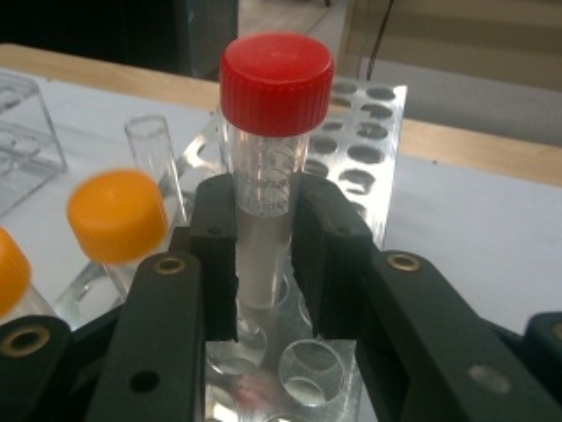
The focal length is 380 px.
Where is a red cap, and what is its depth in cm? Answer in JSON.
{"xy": [276, 64], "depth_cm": 6.4}
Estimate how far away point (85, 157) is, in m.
0.313
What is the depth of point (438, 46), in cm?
124.4
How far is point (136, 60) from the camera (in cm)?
141.9
